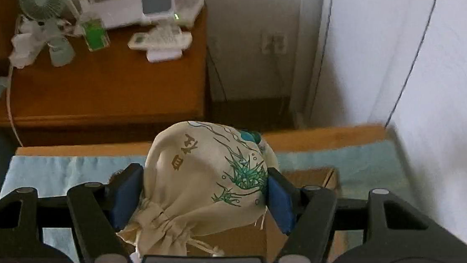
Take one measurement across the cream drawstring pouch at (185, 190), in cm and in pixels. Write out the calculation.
Real span: about 5.3 cm
Edges: (143, 175), (259, 217)
Apparent span = sqrt((259 - 143)^2 + (217 - 175)^2) = 123 px
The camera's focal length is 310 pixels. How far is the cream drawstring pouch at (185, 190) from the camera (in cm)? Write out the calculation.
Distance from the camera = focal length * real span / apparent span = 310 * 5.3 / 123 = 13.4 cm
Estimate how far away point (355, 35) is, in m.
0.619
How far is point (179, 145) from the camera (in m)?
0.132
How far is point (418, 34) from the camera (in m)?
0.320
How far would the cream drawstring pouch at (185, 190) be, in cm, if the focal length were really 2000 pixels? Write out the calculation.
Distance from the camera = focal length * real span / apparent span = 2000 * 5.3 / 123 = 86.2 cm
